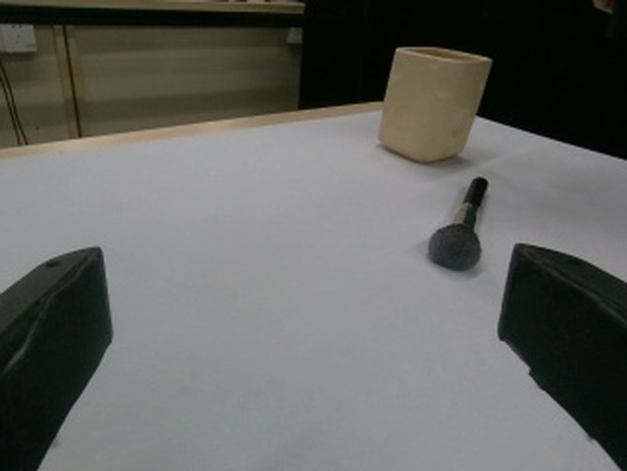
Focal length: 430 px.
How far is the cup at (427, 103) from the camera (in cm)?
45.9
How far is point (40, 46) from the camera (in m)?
1.279
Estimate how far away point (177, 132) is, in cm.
56.4
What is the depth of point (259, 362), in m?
0.212
